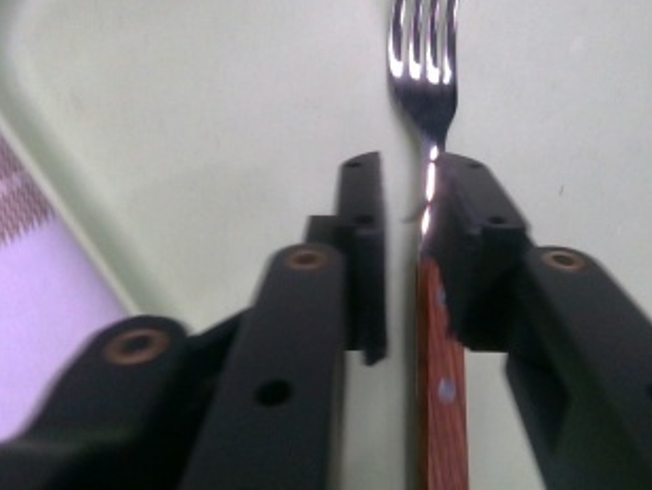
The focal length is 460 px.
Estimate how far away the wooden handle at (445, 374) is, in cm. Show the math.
Actual size ≈ 1.2 cm
Endpoints: (418, 374), (463, 374)
Size in pixels = 463 - 418 = 45 px
Distance = focal length * actual size / size in pixels = 460 * 1.2 / 45 = 12.3 cm
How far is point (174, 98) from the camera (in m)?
0.132
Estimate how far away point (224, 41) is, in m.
0.137
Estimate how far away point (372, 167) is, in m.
0.114
